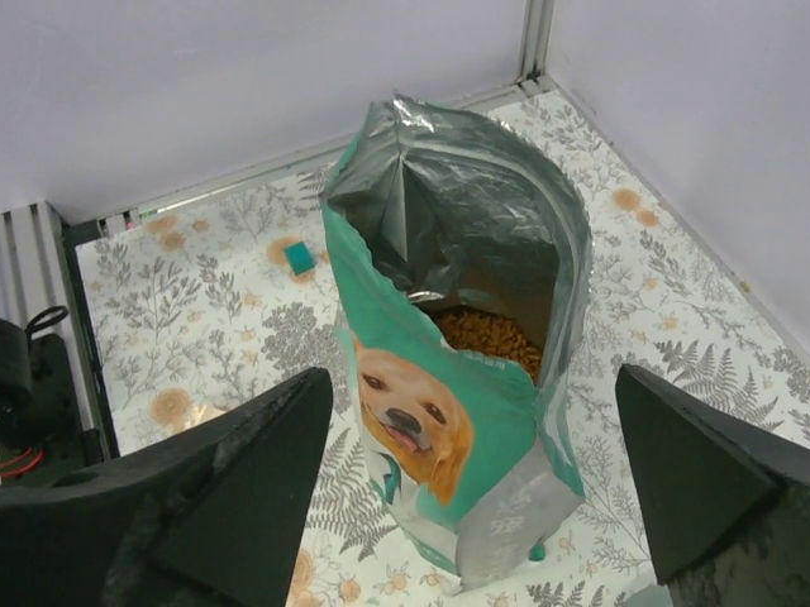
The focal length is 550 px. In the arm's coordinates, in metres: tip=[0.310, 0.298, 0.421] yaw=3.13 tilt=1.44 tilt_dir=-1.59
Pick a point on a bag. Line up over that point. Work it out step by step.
Bag: at (453, 214)
Going straight down, the gripper lands at: (460, 503)
Error right in the picture: about -0.007 m
Error up in the picture: about 0.139 m
Picture right, in the arm's axes = (cos(yaw), sin(yaw)) = (cos(3.13), sin(3.13)) = (-1.000, 0.012)
Picture up, in the arm's axes = (-sin(yaw), cos(yaw)) = (-0.012, -1.000)
Move = error right * picture right + error up * picture up = -0.007 * (-1.000, 0.012) + 0.139 * (-0.012, -1.000) = (0.005, -0.139) m
New position = tip + move = (0.310, 0.298) + (0.005, -0.139) = (0.315, 0.159) m
Length of the move = sqrt(0.005^2 + (-0.139)^2) = 0.139 m
Lined up to begin with (within 0.02 m)? 0.139 >= 0.02, so no
